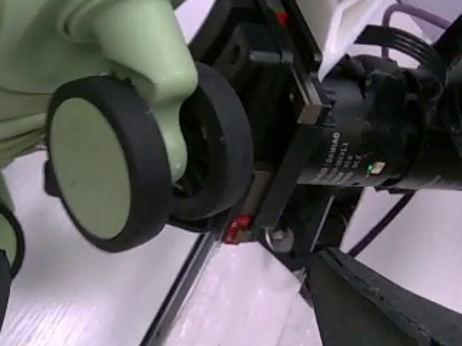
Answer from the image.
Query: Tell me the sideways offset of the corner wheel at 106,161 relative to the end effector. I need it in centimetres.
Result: Left 1.9 centimetres
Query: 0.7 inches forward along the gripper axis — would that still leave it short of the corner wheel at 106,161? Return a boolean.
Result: True
